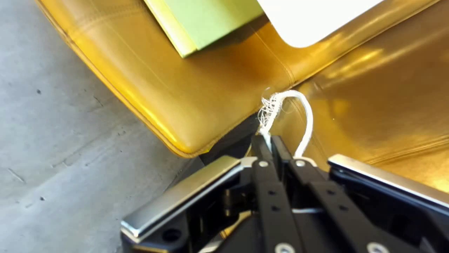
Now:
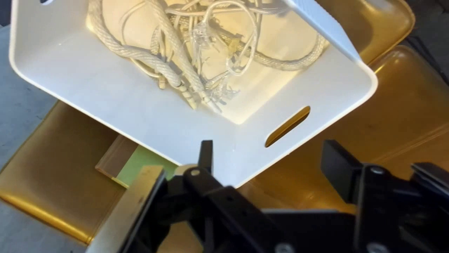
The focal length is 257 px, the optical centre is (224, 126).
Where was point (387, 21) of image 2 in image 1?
out of view
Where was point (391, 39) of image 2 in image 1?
out of view
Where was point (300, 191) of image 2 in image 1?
[355, 147]
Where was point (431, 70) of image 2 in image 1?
out of view
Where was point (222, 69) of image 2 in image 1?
out of view
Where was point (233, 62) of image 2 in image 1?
out of view
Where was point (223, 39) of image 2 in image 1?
out of view
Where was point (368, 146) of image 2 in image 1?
out of view
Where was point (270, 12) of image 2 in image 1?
out of view
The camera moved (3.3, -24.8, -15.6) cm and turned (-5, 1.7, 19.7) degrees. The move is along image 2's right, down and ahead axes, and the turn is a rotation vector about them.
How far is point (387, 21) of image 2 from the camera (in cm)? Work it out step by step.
Match in image 1: out of view, so can't triangulate
Estimated depth ~ 36.8 cm
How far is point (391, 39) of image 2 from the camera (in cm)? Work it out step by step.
Match in image 1: out of view, so can't triangulate
Estimated depth ~ 38.1 cm
